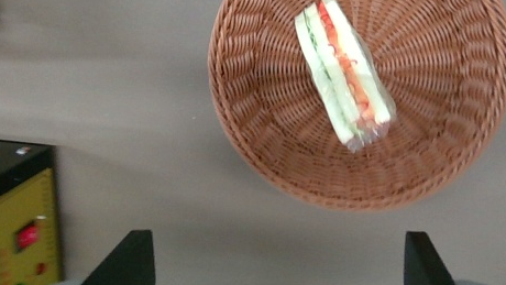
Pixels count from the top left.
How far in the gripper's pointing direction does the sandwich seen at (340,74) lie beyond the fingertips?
21.5 cm in the pointing direction.
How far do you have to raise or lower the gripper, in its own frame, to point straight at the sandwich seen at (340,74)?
Move 4.0 cm up.
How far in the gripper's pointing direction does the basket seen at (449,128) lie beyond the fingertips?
28.6 cm in the pointing direction.
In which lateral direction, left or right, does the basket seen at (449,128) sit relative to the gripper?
The answer is right.
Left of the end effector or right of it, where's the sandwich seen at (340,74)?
Going by the photo, right.
